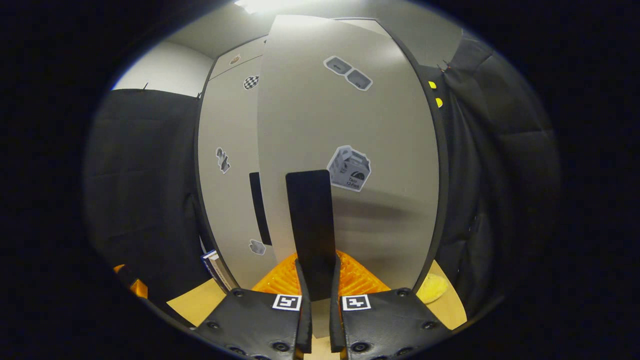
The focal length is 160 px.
Do you think the spot at pixel (x=303, y=220) or the spot at pixel (x=293, y=249) is closer to the camera?
Going with the spot at pixel (x=303, y=220).
What's the distance from my viewpoint to the spot at pixel (x=371, y=73)?
It's about 5.1 inches away.
From the camera, how far is the spot at pixel (x=316, y=238)?
Roughly 4.7 inches from the viewpoint.
Find the distance between the spot at pixel (x=303, y=220) and the spot at pixel (x=316, y=238).
They're about 0.8 inches apart.
Where along the depth axis is the spot at pixel (x=314, y=123), counting from the camera?
That's 5.5 inches.
With the spot at pixel (x=360, y=303) as zero, what's the depth of the spot at pixel (x=234, y=200)?
Just about 6.6 inches.
